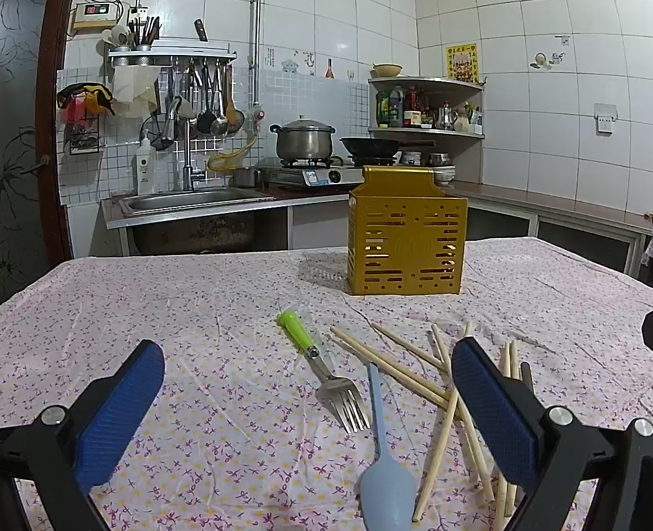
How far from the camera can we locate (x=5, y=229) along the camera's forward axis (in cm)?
101.6

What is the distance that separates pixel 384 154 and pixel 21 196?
67.15 inches

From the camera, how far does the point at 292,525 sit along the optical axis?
14.9 cm

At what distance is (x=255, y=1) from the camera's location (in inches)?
54.20

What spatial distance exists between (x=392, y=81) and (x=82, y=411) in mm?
2218

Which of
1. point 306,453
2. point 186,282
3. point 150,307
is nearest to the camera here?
point 306,453

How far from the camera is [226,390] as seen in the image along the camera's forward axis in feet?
0.86

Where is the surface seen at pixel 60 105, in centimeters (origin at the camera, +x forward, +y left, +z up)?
(94.7, 101.1, 60.0)

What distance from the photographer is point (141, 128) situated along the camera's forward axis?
1.28 metres

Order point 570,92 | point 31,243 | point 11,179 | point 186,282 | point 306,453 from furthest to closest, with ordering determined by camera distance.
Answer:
point 570,92, point 31,243, point 11,179, point 186,282, point 306,453

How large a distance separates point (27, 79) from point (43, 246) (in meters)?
0.74

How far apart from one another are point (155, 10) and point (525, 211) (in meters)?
1.89

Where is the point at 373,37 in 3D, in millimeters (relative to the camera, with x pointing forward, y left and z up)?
(1898, -325, 1454)

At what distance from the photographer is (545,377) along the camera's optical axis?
265 millimetres

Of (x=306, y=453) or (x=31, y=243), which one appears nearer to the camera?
(x=306, y=453)

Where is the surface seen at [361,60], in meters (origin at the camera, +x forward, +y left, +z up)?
(1.891, -0.230, 1.253)

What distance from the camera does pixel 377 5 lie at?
1846 mm

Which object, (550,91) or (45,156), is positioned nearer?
(45,156)

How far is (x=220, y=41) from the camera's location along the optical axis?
4.476 ft

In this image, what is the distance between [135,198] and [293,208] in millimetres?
636

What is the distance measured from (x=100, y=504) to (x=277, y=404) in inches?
5.95

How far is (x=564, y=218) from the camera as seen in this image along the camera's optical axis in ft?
3.95

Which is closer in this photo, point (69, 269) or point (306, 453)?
point (306, 453)
